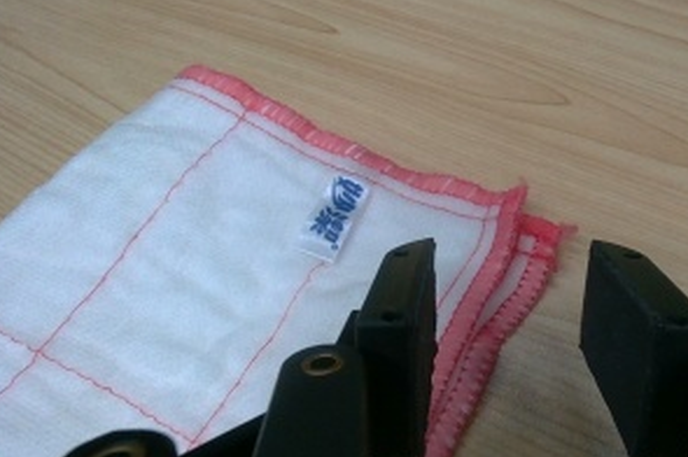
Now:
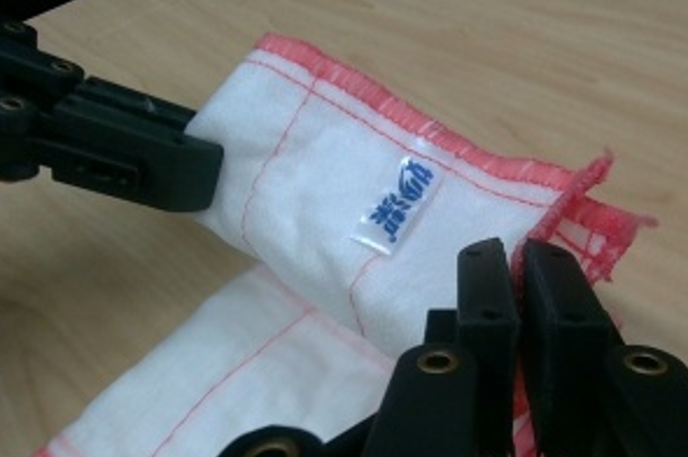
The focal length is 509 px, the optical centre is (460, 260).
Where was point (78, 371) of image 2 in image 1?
out of view
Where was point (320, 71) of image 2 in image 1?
moved
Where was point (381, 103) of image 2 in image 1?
moved
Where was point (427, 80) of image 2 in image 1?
[101, 54]
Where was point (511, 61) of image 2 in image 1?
[225, 12]
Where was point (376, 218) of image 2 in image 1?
moved
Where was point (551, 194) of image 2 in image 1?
moved
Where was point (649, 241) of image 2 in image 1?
hidden
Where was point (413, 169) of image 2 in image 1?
moved
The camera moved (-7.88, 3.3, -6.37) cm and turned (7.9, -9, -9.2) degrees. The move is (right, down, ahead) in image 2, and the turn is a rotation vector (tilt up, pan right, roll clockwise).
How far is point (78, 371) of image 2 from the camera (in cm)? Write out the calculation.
Match in image 1: out of view, so can't triangulate
Estimated depth ≈ 19.7 cm
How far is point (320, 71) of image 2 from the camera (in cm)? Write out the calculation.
Match in image 1: it moved, so can't triangulate
Estimated depth ≈ 13.3 cm
